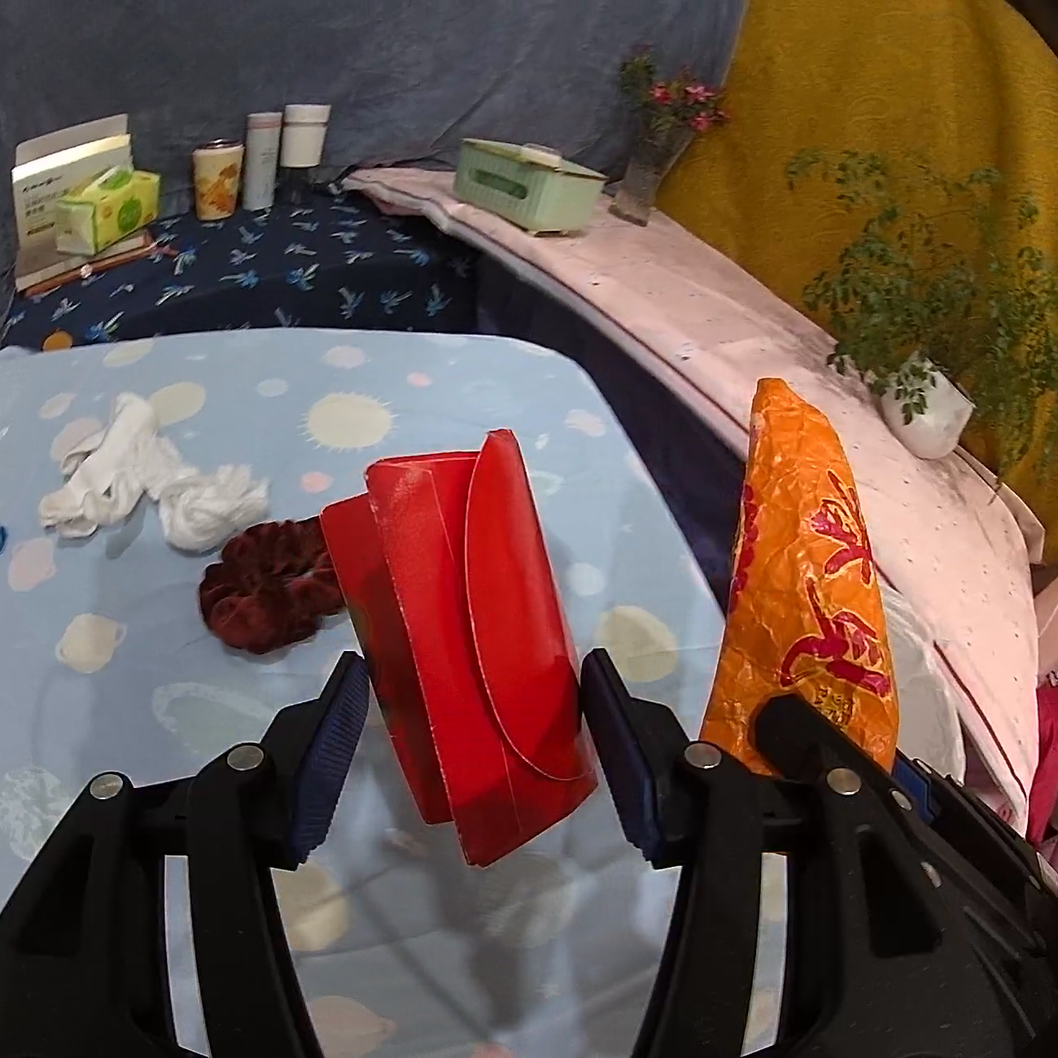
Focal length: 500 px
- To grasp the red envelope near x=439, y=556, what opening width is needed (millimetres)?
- About 46 mm
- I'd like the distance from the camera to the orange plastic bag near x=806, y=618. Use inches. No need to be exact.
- About 4 in
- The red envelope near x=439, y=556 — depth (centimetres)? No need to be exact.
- About 9 cm
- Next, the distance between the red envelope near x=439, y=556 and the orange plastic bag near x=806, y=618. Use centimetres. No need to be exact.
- About 9 cm
